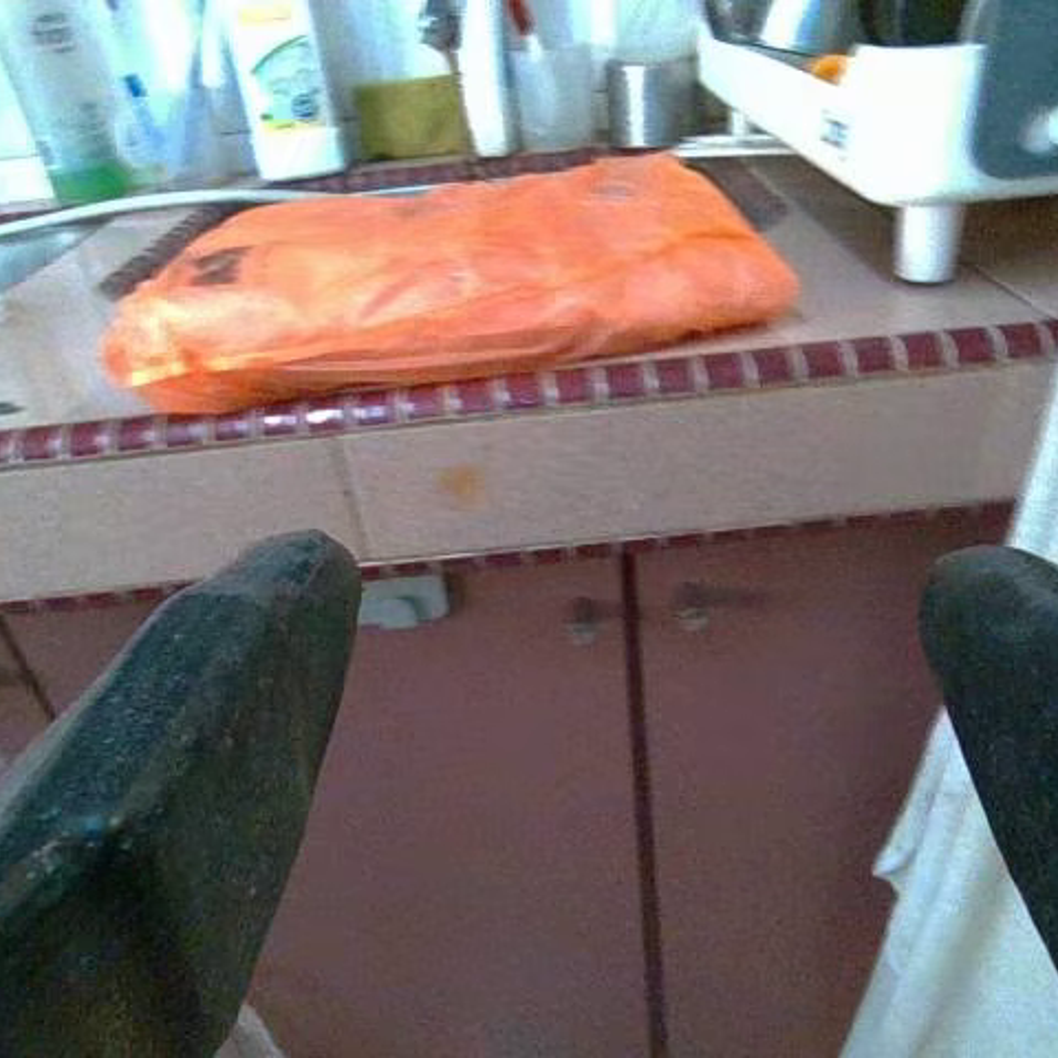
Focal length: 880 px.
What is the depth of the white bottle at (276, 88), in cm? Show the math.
Real span ≈ 7.1 cm
Endpoints: (243, 95), (327, 78)
Span in the image = √((327 − 243)² + (95 − 78)²) = 86 px
Depth = focal length × real span ÷ span in the image = 880 × 7.1 ÷ 86 = 72.7 cm
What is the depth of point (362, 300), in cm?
33.1
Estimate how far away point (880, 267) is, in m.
0.414
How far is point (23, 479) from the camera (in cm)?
34.4
